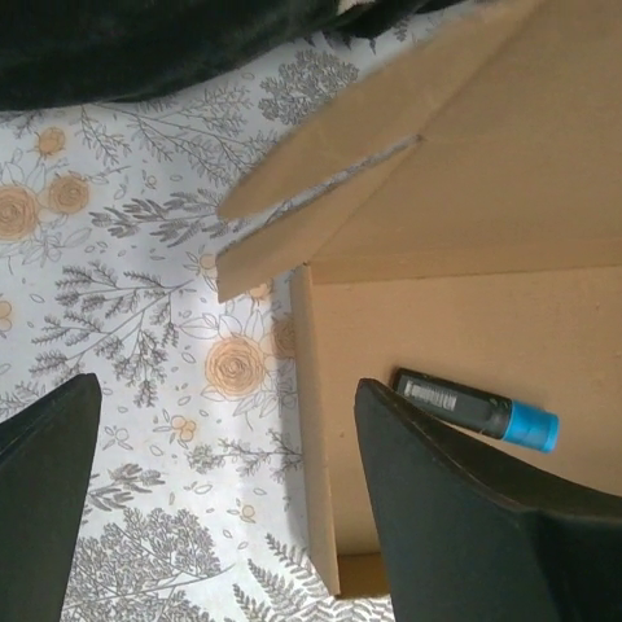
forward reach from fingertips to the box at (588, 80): 2.4 centimetres
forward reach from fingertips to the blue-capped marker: 10.1 centimetres
